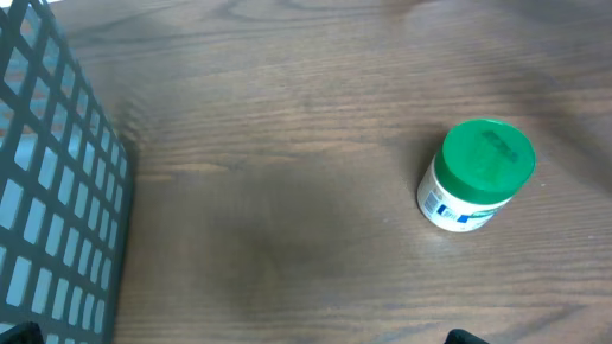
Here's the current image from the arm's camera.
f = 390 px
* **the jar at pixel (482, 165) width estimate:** 62mm.
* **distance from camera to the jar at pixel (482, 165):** 288mm.
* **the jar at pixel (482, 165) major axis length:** 99mm.
